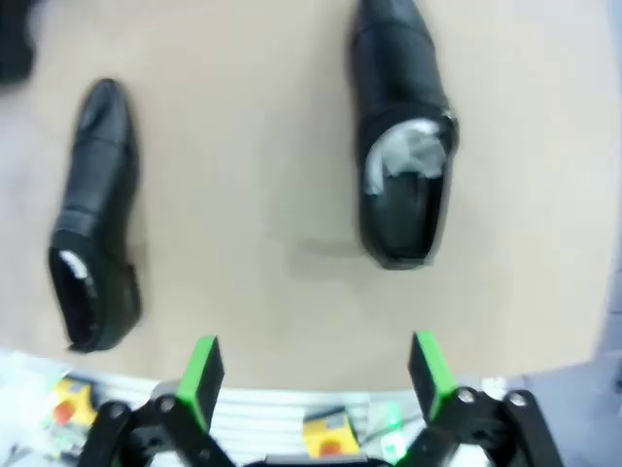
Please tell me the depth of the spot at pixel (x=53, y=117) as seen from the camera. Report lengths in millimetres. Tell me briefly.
The camera is separated from the spot at pixel (x=53, y=117) by 326mm.
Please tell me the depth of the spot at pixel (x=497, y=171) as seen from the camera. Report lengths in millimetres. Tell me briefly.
The camera is separated from the spot at pixel (x=497, y=171) by 322mm.
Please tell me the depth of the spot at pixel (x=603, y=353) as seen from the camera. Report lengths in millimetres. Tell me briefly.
The camera is separated from the spot at pixel (x=603, y=353) by 1266mm.
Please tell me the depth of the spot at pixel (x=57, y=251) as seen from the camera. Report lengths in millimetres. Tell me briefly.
The camera is separated from the spot at pixel (x=57, y=251) by 259mm.
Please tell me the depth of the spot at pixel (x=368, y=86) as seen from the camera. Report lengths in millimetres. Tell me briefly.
The camera is separated from the spot at pixel (x=368, y=86) by 245mm.
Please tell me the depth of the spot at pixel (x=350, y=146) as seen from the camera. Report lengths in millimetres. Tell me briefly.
The camera is separated from the spot at pixel (x=350, y=146) by 324mm.
